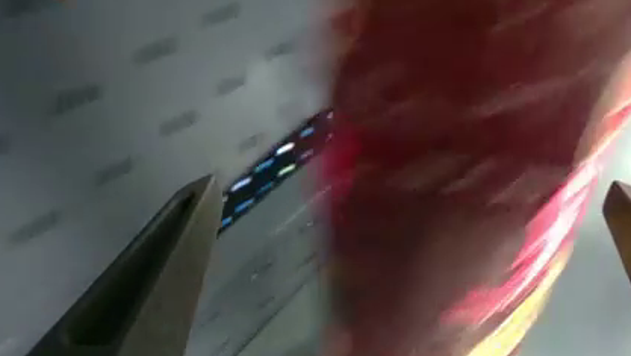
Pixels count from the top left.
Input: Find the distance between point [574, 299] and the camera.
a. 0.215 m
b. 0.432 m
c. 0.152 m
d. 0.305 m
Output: a
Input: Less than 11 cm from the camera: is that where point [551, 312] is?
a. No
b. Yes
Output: a
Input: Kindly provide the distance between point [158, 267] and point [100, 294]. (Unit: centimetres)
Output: 1.0 cm.
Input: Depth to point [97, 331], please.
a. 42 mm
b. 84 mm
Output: b
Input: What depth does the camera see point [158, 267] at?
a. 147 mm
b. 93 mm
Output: b
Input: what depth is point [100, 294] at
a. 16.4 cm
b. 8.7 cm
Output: b
